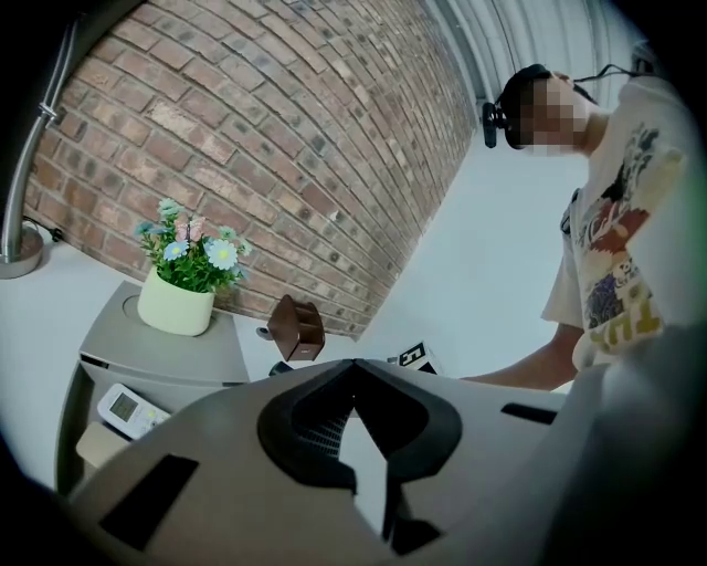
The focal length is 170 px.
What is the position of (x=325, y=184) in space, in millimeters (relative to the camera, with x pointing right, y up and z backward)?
(-74, 271, -436)

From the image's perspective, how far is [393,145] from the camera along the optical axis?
512 mm

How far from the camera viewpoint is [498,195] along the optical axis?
2.288 ft

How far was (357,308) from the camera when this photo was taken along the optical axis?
2.524 feet

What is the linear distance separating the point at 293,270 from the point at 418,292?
2.006ft

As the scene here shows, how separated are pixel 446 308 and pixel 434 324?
9.2cm

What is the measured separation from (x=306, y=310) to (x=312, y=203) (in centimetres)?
30.8

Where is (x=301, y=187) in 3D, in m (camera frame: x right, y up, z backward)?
(-0.133, 0.242, -0.399)

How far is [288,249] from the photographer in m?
0.45

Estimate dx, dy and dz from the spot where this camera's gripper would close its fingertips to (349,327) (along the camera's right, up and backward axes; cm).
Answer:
(-1.6, -18.4, -68.5)

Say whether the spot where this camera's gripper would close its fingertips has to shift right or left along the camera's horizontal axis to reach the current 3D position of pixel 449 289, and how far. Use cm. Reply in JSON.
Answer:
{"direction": "right", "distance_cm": 45.9}

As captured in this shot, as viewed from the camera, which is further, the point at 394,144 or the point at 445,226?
the point at 445,226

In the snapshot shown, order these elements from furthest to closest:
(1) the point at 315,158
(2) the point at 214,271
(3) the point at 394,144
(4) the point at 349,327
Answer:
(4) the point at 349,327
(3) the point at 394,144
(1) the point at 315,158
(2) the point at 214,271

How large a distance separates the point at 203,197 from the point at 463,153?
1.39 metres

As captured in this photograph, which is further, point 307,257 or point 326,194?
point 307,257

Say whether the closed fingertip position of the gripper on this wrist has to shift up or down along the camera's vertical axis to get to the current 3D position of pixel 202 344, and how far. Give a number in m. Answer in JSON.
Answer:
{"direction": "down", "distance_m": 0.052}

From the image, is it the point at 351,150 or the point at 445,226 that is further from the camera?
the point at 445,226

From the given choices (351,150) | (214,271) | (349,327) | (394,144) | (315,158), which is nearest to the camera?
(214,271)

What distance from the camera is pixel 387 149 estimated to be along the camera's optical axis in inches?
19.83

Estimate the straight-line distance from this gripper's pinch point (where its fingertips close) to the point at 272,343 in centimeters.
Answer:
39.4

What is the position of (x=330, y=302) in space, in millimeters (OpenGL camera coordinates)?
(-80, -91, -644)

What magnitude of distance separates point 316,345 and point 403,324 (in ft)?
1.68

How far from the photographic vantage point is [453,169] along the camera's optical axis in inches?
32.58

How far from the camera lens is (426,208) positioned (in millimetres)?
802

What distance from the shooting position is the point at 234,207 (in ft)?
1.06

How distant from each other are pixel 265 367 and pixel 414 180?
85.9cm

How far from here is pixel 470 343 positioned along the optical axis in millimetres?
611
